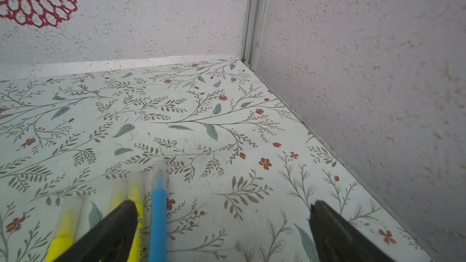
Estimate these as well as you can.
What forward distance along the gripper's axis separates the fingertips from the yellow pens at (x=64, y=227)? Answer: around 3.9 cm
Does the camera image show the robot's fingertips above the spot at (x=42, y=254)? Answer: yes
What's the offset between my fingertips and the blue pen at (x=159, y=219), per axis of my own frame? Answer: left by 6.3 cm / down by 7.6 cm / forward by 4.7 cm
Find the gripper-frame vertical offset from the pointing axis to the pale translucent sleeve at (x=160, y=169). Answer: down by 6.6 cm
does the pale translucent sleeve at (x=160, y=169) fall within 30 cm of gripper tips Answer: yes
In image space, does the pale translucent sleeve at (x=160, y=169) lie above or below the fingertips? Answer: above
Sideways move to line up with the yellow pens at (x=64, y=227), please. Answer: left by 14.7 cm
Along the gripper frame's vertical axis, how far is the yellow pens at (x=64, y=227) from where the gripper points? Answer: down by 7.7 cm
